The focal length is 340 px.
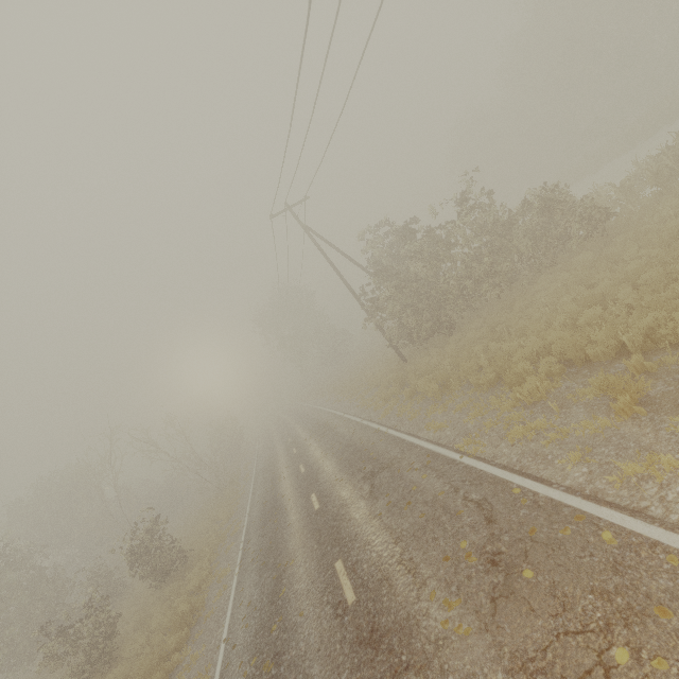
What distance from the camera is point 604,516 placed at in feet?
14.7

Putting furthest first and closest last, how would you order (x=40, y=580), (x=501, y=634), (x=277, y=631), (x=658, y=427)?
(x=40, y=580) > (x=277, y=631) > (x=658, y=427) > (x=501, y=634)

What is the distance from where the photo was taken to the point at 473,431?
8859mm

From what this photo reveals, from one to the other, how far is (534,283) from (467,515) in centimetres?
1236

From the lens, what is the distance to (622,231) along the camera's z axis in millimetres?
13039

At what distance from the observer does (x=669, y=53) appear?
91.5ft

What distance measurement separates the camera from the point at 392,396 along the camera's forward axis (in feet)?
55.7

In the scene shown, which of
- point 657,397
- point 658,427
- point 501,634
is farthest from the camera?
point 657,397

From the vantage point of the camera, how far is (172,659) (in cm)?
995

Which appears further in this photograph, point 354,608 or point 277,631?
point 277,631

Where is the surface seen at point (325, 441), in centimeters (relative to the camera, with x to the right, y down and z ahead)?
(-76, 541, 1795)

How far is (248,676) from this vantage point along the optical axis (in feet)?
22.2

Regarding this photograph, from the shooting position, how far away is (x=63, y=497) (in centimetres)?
3200

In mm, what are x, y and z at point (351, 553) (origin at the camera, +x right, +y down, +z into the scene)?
(275, 4819, 7652)

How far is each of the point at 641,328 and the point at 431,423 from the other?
233 inches

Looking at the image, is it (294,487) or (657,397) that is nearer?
(657,397)

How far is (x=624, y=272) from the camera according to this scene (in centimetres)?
972

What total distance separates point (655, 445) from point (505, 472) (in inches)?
91.4

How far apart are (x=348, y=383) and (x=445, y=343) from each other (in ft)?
37.4

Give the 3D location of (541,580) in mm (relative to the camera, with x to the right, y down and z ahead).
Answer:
(2551, 3046, 4285)

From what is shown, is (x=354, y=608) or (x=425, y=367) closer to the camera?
(x=354, y=608)
